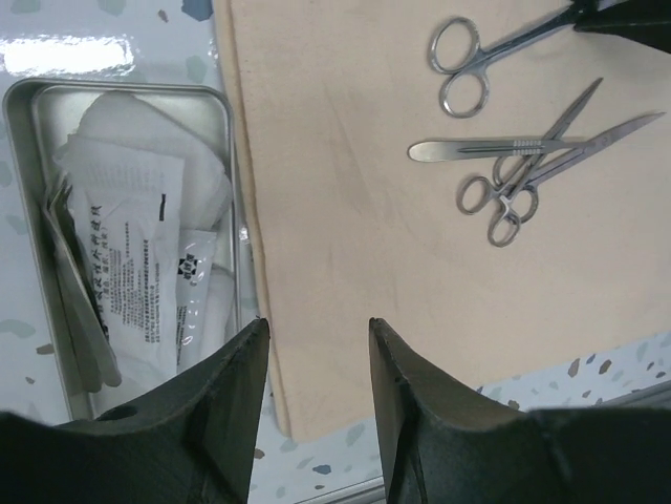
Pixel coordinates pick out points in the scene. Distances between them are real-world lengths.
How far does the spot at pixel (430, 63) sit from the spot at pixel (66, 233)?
8.2 inches
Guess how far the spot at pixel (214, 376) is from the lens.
3.6 inches
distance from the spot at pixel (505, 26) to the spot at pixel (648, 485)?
10.4 inches
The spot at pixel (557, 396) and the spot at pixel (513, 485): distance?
15.5 inches
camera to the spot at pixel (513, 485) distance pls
1.5 inches
